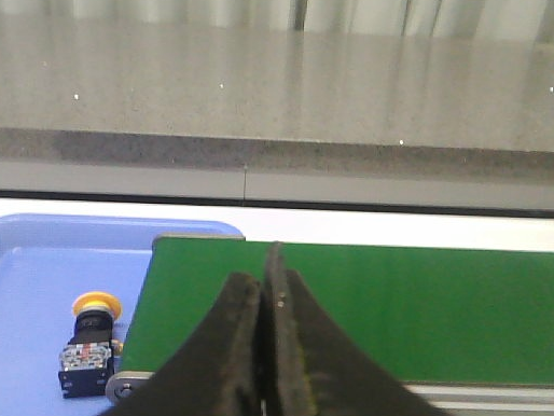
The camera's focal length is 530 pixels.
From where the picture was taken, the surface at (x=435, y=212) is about 64.9 centimeters away.
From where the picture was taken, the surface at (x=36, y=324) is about 44.7 centimeters away.
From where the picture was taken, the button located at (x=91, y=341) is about 40.1 centimeters away.
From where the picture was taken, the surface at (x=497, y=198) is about 64.5 centimeters away.
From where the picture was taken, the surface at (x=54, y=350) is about 42.5 centimeters away.
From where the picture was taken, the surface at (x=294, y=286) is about 10.7 centimeters away.
